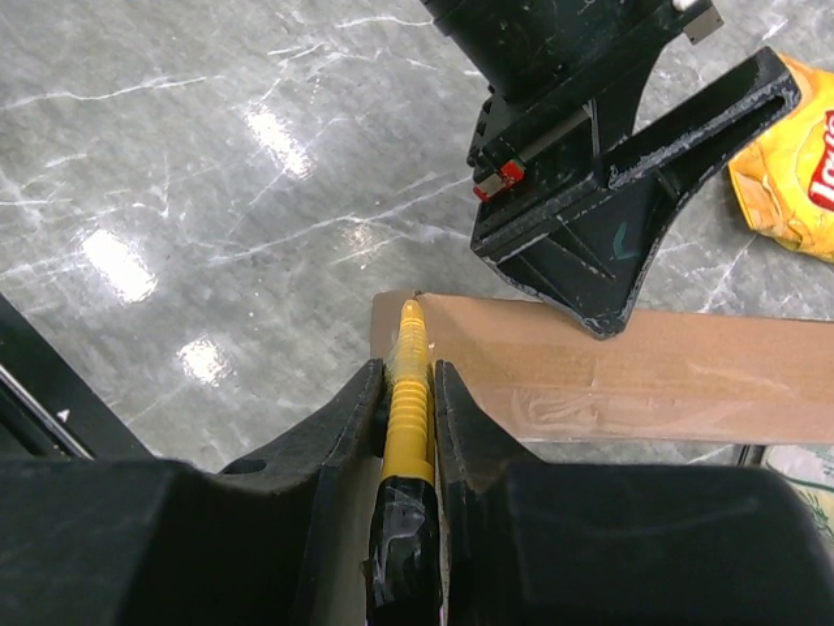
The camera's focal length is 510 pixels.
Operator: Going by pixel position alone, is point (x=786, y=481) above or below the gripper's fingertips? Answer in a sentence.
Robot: In the picture, point (x=786, y=481) is below the gripper's fingertips.
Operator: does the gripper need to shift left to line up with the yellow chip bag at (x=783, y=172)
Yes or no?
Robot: No
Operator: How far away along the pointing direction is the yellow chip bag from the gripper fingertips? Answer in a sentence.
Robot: The fingertips would come level with the yellow chip bag after a forward move of 289 millimetres.
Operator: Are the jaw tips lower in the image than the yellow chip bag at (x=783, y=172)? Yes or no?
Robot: Yes.
